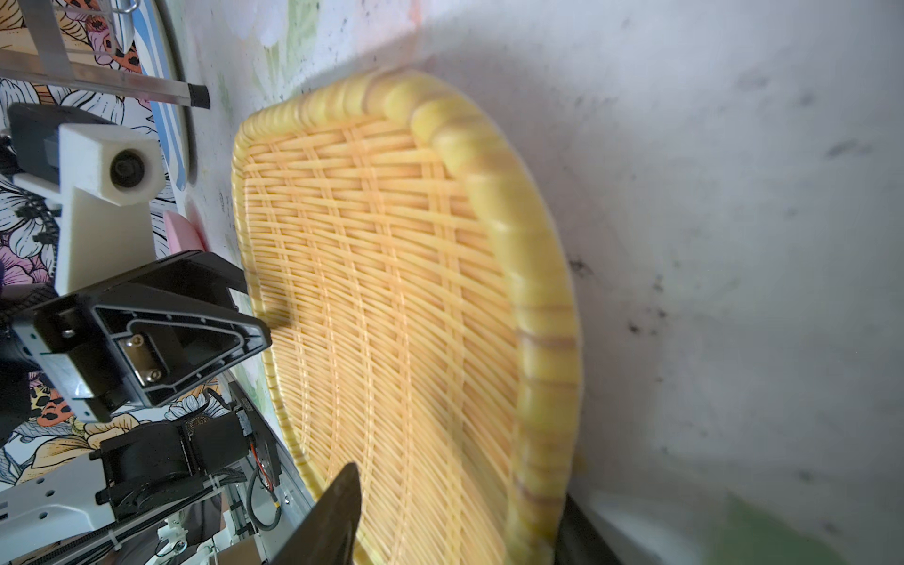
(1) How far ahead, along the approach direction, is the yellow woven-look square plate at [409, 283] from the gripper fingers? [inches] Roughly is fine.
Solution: 1
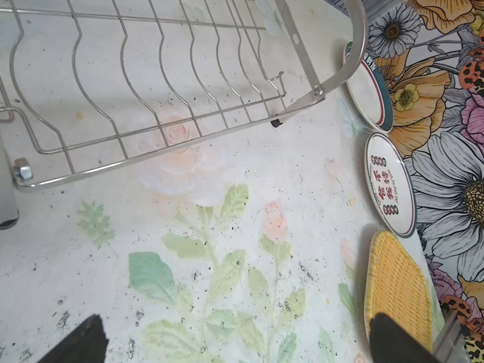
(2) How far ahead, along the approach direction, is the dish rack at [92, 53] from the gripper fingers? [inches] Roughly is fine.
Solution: 8
